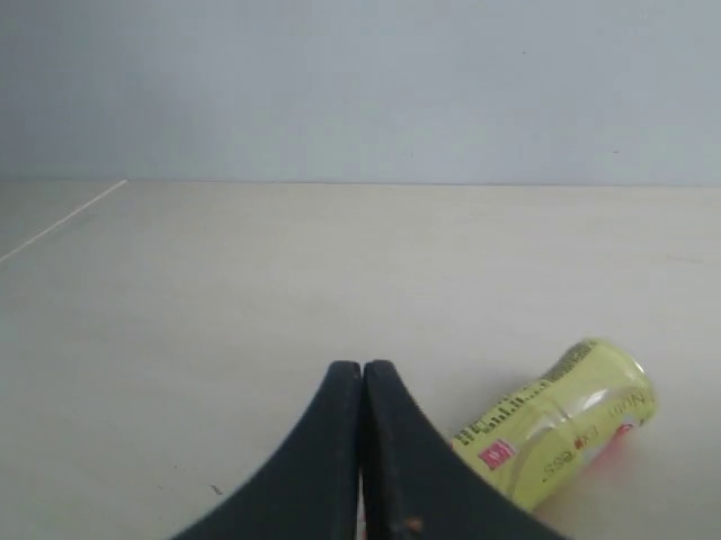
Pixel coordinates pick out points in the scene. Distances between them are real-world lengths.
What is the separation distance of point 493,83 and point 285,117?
30.7 cm

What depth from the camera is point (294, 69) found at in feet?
2.441

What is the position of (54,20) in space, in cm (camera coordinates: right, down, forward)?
(-47.7, -35.9, 87.9)

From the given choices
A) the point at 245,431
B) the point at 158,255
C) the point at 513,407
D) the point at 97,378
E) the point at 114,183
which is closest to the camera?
the point at 513,407

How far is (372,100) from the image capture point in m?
0.722

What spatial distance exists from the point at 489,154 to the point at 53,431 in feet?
1.834

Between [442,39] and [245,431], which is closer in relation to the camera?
[245,431]

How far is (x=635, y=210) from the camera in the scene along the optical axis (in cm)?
60.4

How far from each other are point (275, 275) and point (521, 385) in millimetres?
322

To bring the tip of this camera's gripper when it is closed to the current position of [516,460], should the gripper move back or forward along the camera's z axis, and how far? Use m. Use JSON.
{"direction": "forward", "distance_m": 0.198}

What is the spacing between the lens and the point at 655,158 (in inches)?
24.16

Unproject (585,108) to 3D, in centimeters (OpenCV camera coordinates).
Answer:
(24.7, -15.4, 61.2)

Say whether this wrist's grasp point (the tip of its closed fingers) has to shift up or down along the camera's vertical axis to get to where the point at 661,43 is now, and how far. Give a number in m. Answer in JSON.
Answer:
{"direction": "up", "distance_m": 0.232}

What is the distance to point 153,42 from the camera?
82.0 cm

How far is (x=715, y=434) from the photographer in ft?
1.207

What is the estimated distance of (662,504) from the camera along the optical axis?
33.7 centimetres

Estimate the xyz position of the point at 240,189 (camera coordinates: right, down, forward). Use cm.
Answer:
(-18.9, -9.5, 88.6)

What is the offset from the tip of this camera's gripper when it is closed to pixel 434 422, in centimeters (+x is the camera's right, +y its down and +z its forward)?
(5.6, 10.0, 30.7)

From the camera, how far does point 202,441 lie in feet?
1.518

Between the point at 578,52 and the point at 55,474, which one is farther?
the point at 578,52

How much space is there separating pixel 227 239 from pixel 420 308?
1.077ft

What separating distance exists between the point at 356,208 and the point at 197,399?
34.2 cm

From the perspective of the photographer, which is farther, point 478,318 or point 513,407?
point 478,318

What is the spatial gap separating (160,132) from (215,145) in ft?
0.363

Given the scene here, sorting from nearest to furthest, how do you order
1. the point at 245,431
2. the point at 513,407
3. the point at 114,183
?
the point at 513,407
the point at 245,431
the point at 114,183

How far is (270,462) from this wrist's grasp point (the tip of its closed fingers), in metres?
0.044

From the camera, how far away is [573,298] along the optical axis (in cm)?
51.1
